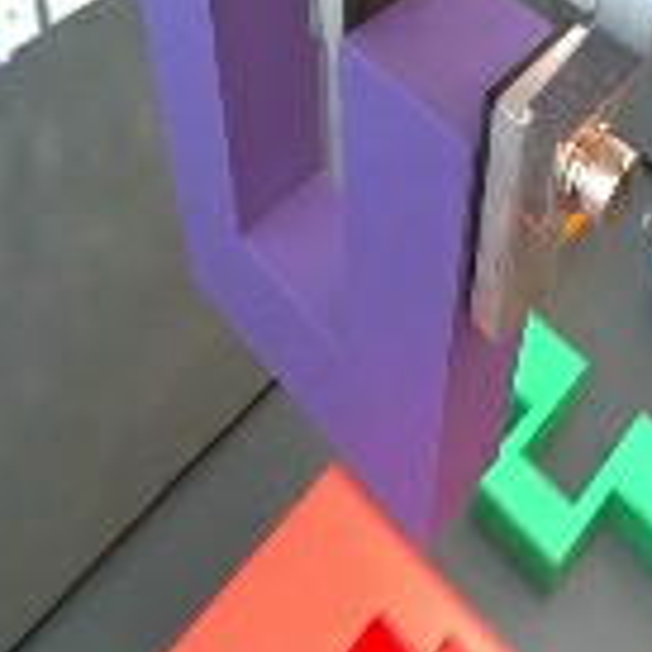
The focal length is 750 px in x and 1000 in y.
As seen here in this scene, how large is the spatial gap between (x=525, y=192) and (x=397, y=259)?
36 millimetres

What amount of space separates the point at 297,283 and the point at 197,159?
38 millimetres

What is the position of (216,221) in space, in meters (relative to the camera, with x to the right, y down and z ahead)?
(-0.031, -0.022, 0.217)

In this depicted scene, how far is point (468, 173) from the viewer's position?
125 mm

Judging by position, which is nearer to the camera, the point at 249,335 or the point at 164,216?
the point at 249,335

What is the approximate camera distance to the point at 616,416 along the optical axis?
1.582 feet

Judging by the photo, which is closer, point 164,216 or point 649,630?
point 649,630

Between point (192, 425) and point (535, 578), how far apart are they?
0.727 feet

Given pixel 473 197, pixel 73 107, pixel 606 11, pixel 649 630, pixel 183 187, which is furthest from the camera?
pixel 73 107

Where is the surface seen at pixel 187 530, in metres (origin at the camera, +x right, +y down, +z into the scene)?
(-0.084, 0.094, 0.460)

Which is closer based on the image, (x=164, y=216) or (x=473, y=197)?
(x=473, y=197)

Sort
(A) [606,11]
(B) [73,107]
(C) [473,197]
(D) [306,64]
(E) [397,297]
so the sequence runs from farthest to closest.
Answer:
1. (B) [73,107]
2. (D) [306,64]
3. (E) [397,297]
4. (C) [473,197]
5. (A) [606,11]

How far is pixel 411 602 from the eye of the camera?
0.37 m

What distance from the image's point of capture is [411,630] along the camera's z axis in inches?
14.22

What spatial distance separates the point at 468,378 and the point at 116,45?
35.6cm

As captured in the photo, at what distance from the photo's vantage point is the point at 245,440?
492mm

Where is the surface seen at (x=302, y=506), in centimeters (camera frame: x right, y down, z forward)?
(-1.2, 7.3, 39.9)

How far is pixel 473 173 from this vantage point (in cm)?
12.6

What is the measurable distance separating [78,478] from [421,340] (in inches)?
13.08

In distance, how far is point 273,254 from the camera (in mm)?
207

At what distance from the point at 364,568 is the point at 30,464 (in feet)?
0.64

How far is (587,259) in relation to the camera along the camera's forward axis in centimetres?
55.5

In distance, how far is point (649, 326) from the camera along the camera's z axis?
519 millimetres
